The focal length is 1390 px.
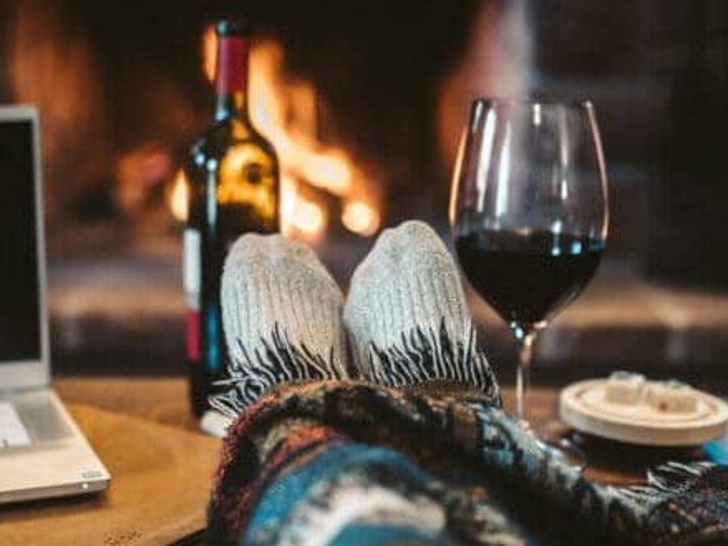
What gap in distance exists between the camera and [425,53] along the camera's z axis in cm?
220

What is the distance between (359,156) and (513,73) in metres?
0.27

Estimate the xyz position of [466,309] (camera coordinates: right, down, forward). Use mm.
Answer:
(61, 22, 827)

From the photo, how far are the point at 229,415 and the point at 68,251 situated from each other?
147 centimetres

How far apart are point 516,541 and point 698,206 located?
176cm

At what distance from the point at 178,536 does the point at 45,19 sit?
150 centimetres

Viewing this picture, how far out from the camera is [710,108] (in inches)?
84.2

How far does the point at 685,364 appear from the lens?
2.06 m

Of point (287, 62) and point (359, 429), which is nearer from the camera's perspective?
point (359, 429)

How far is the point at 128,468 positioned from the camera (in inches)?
33.0

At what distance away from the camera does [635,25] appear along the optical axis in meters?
2.16

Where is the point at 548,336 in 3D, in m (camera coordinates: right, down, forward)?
(0.27, 0.09, 2.04)

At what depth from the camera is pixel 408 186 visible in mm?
2224

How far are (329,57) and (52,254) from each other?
54 centimetres

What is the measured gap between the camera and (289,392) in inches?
23.6

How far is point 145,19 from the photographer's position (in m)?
2.15

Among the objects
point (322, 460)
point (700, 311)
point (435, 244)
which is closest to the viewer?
point (322, 460)

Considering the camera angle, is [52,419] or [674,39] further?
[674,39]

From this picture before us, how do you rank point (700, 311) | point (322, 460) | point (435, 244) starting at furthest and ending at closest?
point (700, 311) > point (435, 244) > point (322, 460)

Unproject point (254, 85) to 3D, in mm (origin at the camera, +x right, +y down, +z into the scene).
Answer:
(-172, -294, 2174)

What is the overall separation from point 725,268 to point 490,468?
5.47ft

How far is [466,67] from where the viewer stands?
2.20 meters

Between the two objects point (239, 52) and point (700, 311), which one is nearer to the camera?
point (239, 52)
